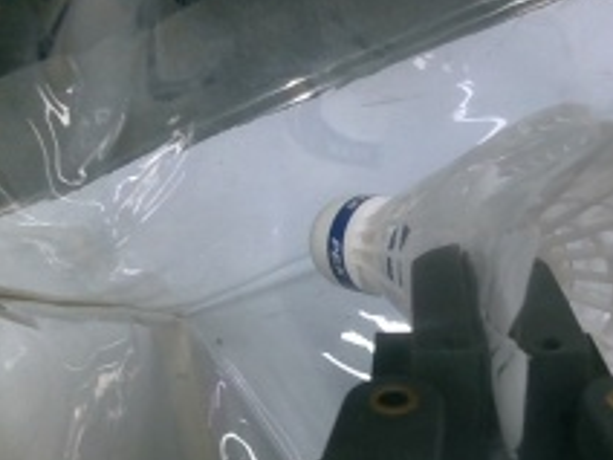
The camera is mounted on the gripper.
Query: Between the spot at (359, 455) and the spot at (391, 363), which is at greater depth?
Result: The spot at (391, 363).
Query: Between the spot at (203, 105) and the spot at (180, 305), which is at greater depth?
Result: The spot at (203, 105).
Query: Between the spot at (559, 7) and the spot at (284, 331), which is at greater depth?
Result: The spot at (559, 7).
